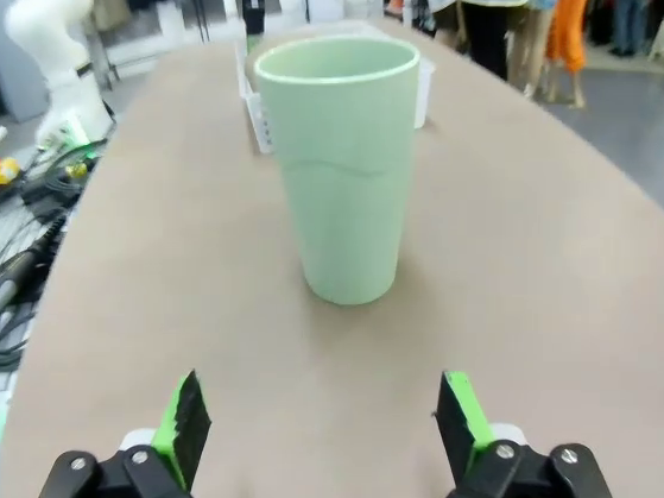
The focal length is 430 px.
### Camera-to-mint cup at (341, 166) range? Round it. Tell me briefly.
Somewhere near 21 centimetres.

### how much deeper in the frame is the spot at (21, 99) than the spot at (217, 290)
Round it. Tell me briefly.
Estimated 286 centimetres.

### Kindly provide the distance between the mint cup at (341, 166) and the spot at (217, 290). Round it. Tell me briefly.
approx 15 centimetres

